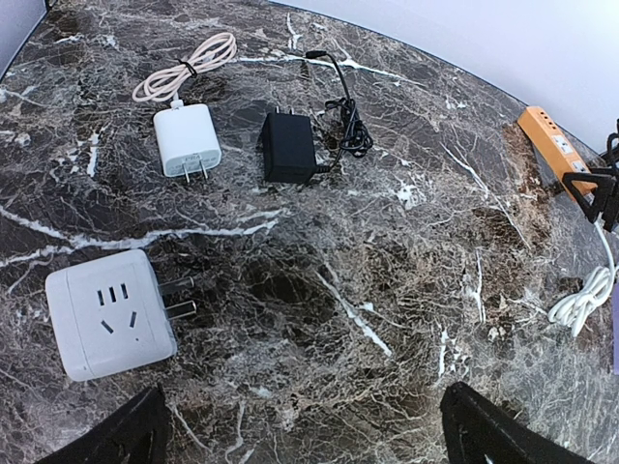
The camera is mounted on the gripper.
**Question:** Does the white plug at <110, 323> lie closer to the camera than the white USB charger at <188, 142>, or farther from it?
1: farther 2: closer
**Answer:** 2

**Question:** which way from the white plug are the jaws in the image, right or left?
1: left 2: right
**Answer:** 2

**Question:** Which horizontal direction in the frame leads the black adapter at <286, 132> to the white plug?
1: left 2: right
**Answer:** 1

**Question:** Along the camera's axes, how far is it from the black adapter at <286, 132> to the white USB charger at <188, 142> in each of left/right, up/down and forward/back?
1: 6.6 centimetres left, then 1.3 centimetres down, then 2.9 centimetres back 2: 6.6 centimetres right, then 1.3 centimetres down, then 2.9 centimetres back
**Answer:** 1

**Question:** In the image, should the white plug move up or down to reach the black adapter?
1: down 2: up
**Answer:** 2

